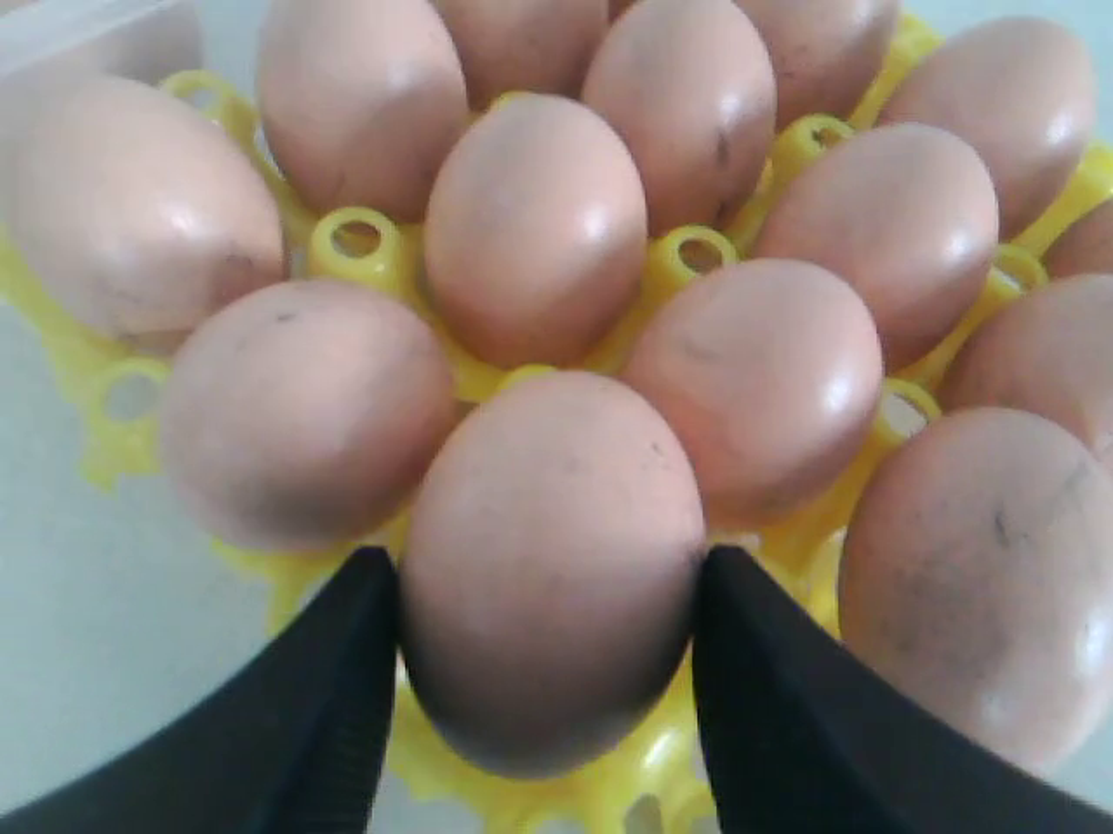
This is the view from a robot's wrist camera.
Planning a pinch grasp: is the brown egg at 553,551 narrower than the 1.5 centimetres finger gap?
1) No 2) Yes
1
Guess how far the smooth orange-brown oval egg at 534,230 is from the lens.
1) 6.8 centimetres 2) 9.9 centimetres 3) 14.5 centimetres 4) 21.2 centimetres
3
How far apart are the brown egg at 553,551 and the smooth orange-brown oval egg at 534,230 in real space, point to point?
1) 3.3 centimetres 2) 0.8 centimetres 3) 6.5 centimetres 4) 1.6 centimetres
3
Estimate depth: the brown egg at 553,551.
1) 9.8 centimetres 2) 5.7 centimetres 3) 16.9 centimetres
1
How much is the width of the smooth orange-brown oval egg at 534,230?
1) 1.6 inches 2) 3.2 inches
1
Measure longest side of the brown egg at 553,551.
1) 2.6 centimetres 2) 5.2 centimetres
2
